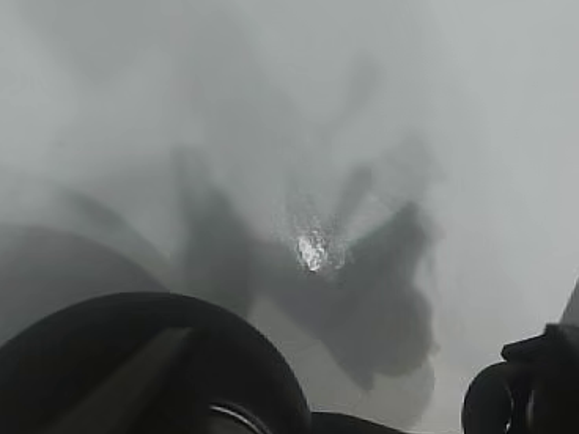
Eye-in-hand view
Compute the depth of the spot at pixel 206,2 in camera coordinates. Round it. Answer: 14 inches.
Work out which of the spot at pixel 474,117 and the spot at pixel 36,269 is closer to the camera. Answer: The spot at pixel 36,269.
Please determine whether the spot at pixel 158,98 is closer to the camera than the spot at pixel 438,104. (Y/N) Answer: Y.
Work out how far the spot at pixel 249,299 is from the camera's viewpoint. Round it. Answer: 14 inches.
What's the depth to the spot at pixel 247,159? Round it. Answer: 14 inches.
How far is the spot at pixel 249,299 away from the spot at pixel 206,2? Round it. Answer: 5 inches.
